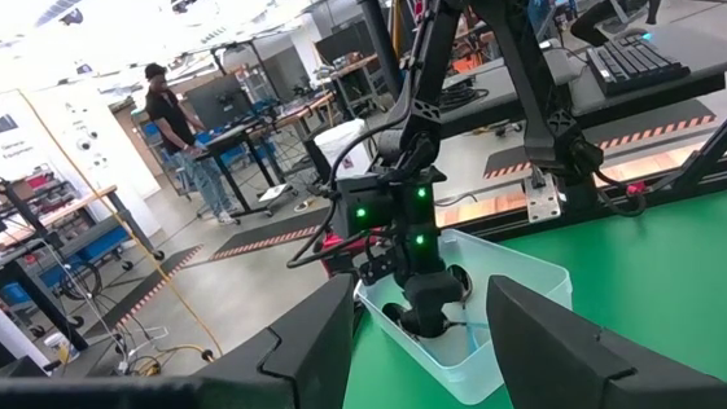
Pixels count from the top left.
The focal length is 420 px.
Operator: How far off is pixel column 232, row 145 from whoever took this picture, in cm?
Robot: 436.7 cm or so.
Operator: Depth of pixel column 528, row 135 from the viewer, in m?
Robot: Its depth is about 0.624 m.
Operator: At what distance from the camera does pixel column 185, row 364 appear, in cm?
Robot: It's roughly 257.2 cm from the lens.
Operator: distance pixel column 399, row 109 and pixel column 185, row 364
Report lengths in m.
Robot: Around 2.578 m.
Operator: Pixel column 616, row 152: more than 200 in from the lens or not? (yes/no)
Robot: no
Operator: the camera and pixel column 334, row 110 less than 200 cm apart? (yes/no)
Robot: no
